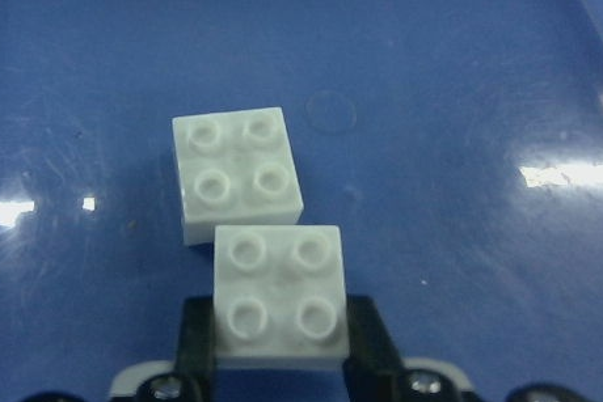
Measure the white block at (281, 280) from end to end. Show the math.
True size: about 3.3 cm
Edges: (281, 227), (281, 368)
Apparent size = 368 - 227 = 141 px
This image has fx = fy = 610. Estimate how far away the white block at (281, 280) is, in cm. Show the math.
Distance = focal length * true size / apparent size = 610 * 3.3 / 141 = 14.3 cm
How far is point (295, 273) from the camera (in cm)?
14.6
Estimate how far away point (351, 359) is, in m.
0.138
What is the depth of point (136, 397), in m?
0.111
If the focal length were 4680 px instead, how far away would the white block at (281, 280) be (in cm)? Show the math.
Distance = focal length * true size / apparent size = 4680 * 3.3 / 141 = 109.5 cm
